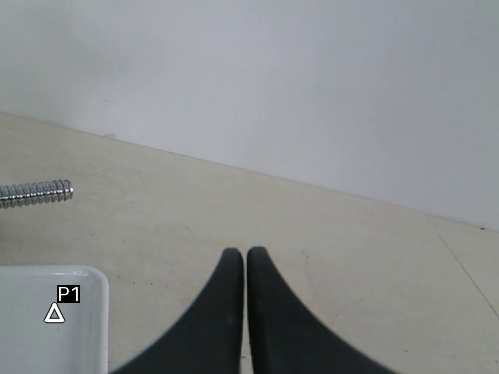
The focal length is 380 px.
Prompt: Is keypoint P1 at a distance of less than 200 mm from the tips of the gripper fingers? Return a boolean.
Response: False

